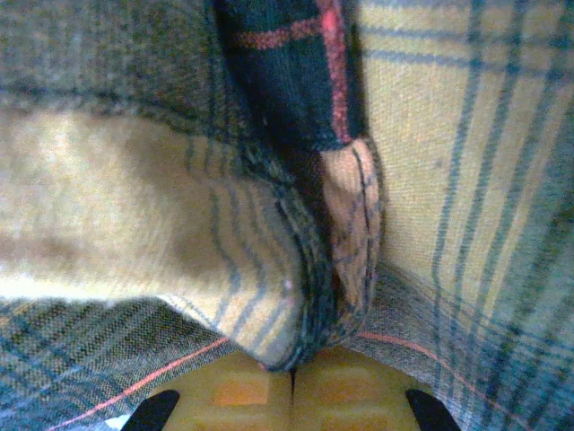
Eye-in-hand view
**Question:** Estimate the camera's range to the surface at (488, 177). (Unit: centimeters)
**Answer:** About 6.1 cm.

**Question:** What is the direct line distance between the surface at (360, 92) and the surface at (254, 334) in centimeters?
**Answer:** About 5.2 cm.

**Question:** Guess how far the surface at (222, 271) is from the lens. (Unit: centimeters)
**Answer:** About 6.3 cm.

**Question:** distance from the surface at (243, 145) to the surface at (222, 271) in centimeters?
**Answer:** About 2.6 cm.

**Question:** How far away does the surface at (360, 92) sit from the point where this was shot in centimeters?
**Answer:** About 6.7 cm.

**Question:** Does the gap between the lens and the surface at (243, 145) exceed 10 cm? True or false?
**Answer:** False.

**Question:** 10 cm — is the surface at (196, 415) closer than that to the camera? True or false?
**Answer:** True.

